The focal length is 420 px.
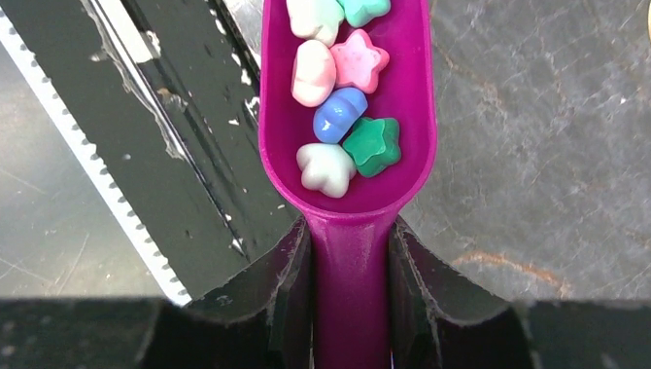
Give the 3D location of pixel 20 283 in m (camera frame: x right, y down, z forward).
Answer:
(-0.215, 0.070, 0.313)

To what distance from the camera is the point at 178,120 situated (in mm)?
273

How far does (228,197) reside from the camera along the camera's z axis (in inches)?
11.15

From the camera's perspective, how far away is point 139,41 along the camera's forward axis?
26.3 centimetres

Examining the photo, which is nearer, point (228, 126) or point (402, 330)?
point (402, 330)

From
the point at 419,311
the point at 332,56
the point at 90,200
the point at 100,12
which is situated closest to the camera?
the point at 419,311

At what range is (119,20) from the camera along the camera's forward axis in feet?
0.854

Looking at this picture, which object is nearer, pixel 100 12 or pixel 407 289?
pixel 407 289

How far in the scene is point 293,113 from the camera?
15.0 cm

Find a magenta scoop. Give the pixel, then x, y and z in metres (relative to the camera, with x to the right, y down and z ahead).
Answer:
(401, 86), at (0.028, -0.036, 0.150)

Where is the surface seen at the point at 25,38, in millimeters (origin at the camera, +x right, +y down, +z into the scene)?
(-182, -89, 266)

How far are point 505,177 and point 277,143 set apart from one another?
18.2 cm

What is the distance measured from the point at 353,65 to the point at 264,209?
5.99 inches

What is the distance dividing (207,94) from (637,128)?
271 mm

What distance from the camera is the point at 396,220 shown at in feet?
0.432

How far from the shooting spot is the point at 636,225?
0.865ft

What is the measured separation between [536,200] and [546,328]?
26.4 cm

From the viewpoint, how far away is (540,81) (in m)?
0.246
